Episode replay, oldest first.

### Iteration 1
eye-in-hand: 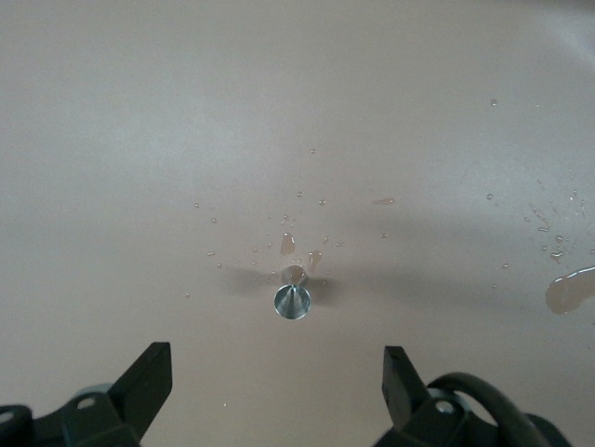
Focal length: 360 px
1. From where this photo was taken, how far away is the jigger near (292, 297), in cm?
47.5 centimetres
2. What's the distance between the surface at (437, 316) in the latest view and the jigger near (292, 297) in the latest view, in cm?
26.7 centimetres
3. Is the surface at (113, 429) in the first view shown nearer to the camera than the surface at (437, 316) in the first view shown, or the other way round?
the surface at (113, 429) in the first view shown

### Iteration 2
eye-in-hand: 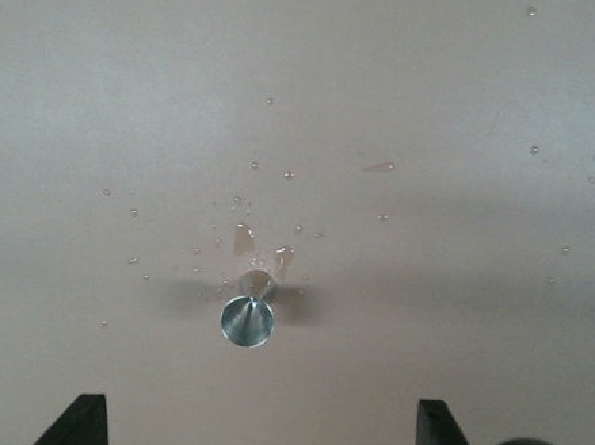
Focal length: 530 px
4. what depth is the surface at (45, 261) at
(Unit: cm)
57.8 centimetres
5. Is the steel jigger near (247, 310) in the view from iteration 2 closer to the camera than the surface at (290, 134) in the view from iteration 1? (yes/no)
yes
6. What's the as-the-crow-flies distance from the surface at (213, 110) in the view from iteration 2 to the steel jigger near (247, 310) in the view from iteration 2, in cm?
21.7 centimetres
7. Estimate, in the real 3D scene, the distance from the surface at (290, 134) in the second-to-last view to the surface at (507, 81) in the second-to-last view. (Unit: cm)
33.6 centimetres
